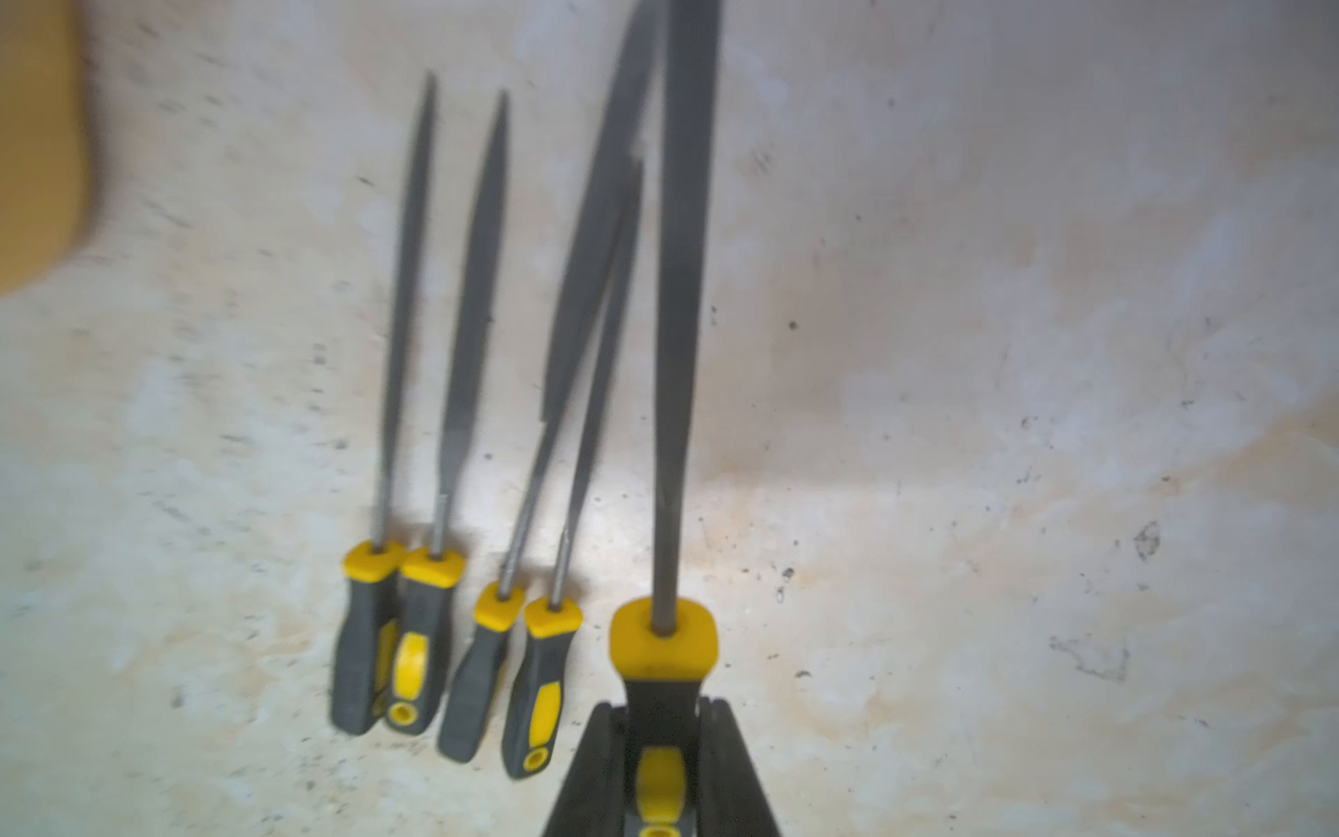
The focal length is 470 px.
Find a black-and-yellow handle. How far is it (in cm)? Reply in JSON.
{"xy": [365, 646], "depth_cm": 13.8}
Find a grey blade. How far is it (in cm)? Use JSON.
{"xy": [420, 158], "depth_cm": 11.1}
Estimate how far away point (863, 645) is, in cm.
15.2
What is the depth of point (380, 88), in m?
0.107
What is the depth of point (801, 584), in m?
0.145
